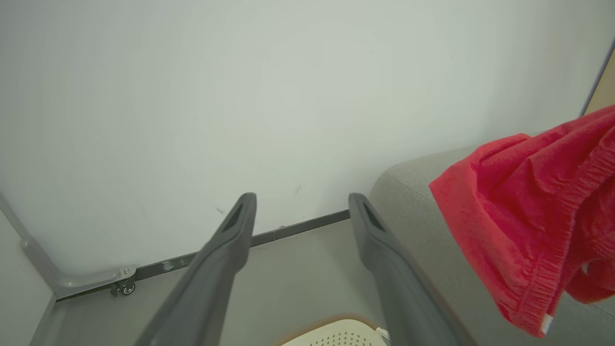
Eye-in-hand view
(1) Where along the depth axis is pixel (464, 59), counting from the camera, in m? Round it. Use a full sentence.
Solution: Pixel (464, 59) has a depth from the camera of 0.88 m.
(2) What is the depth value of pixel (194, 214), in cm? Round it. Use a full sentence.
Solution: Relative to the camera, pixel (194, 214) sits at a depth of 76 cm.
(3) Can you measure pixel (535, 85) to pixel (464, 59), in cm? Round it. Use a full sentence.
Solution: Pixel (535, 85) and pixel (464, 59) are 59 cm apart.
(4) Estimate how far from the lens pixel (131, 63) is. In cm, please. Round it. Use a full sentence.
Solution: Seen from the camera, pixel (131, 63) lies at a depth of 54 cm.
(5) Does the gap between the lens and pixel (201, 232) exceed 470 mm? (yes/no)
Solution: Yes.
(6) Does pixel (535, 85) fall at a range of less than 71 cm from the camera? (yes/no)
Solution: No.
